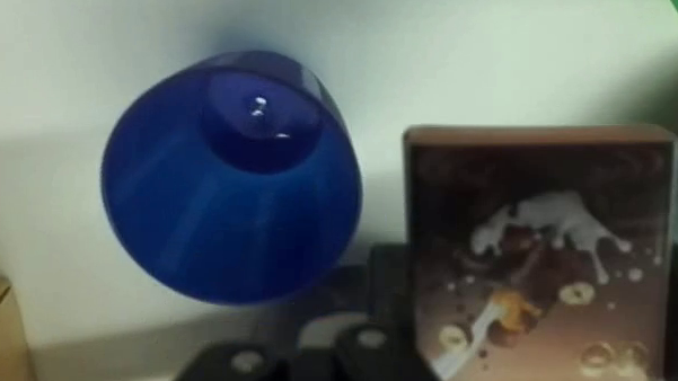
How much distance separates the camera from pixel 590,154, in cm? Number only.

14.4

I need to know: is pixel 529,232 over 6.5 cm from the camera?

yes

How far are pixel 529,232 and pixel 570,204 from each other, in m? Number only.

0.009

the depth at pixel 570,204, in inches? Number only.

5.7

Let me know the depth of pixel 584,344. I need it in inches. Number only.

5.9

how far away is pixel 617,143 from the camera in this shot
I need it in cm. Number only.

14.3

